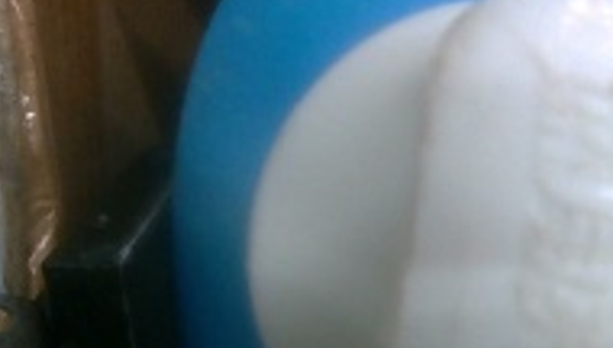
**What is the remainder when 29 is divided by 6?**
The remainder is 5

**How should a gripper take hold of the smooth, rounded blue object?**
Close on it slowly with a gentle, even grip so that its smooth, curved surface doesn't slip.

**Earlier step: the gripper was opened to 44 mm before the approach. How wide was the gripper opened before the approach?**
It was opened to 44 mm.

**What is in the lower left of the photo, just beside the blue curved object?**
A dark, hard-edged block-like object

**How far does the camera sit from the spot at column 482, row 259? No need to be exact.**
6 centimetres.

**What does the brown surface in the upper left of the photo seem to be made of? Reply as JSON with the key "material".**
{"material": "wood"}

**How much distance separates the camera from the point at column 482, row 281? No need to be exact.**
6 centimetres.

